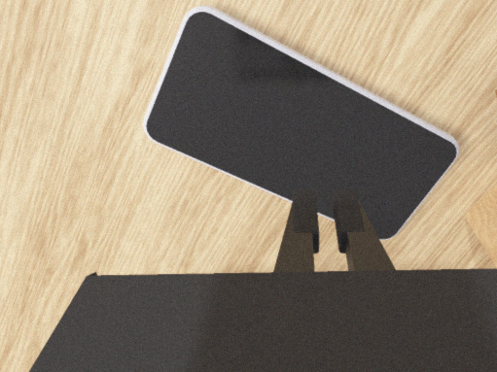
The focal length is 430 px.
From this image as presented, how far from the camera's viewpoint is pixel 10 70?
232 mm

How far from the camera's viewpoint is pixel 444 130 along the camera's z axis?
0.23 m

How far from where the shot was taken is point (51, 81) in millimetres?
233

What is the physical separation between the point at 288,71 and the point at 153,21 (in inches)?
2.73

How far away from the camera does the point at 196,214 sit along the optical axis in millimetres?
268

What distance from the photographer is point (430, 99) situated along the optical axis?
21.7 cm

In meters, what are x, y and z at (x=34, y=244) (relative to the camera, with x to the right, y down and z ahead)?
(-0.132, 0.037, 0.291)

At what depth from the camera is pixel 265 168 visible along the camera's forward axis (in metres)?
0.24

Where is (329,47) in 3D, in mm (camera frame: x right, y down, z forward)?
(41, -70, 209)

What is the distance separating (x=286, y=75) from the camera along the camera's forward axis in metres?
0.21

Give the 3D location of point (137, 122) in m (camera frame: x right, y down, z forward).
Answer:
(-0.059, -0.034, 0.240)

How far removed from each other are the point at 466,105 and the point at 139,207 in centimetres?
19.8

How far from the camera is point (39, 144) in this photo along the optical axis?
253mm

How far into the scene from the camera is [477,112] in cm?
21.8
